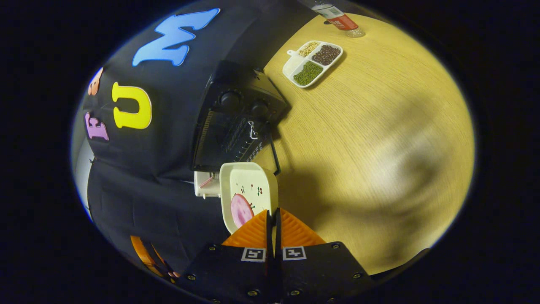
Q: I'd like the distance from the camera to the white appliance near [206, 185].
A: 50.3 cm
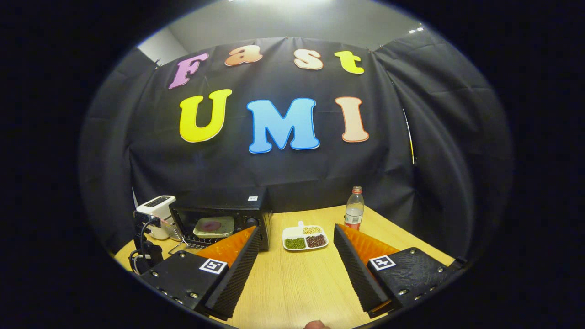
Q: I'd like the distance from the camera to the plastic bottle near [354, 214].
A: 41.4 cm
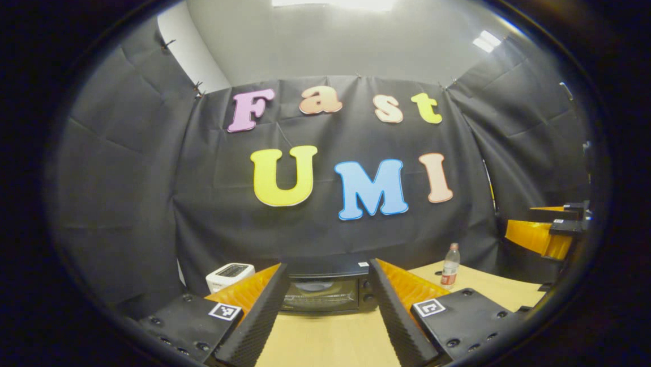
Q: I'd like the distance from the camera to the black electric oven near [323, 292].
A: 47.3 cm
